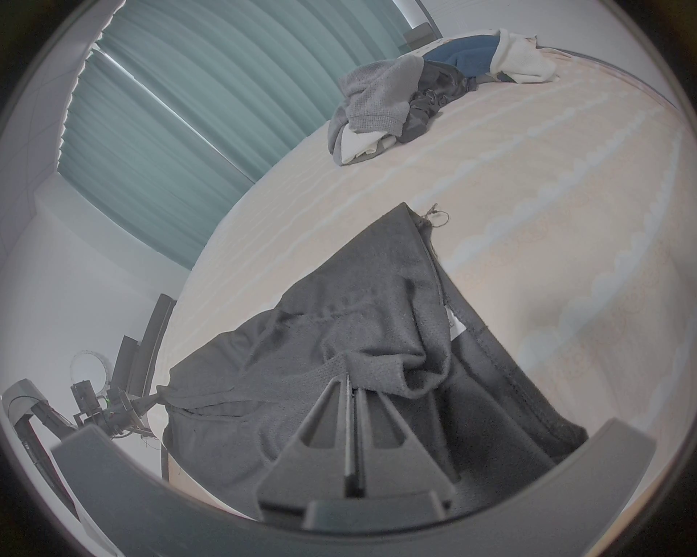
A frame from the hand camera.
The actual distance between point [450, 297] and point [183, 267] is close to 288 cm.
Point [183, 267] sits 196 cm from the camera.
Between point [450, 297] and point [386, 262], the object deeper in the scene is point [386, 262].
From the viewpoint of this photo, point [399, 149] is 24 cm away.
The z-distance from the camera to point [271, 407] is 13 cm.
